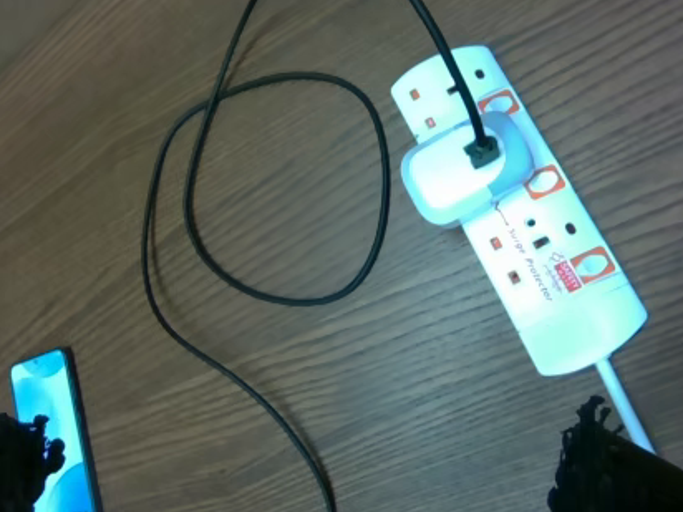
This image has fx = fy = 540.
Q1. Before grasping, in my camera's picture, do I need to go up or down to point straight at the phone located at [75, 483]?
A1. down

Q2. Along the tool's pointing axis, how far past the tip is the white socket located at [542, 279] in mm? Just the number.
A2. 201

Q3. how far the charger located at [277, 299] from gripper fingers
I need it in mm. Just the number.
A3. 307

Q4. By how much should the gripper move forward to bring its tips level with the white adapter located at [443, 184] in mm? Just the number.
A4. 219

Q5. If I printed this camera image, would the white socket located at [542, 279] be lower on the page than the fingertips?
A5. no

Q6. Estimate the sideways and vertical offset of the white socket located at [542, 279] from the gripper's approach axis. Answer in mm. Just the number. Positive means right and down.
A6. (134, 71)

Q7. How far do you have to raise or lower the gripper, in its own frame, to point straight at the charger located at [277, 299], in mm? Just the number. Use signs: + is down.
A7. 128

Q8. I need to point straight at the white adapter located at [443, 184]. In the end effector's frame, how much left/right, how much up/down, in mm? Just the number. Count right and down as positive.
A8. (76, 20)

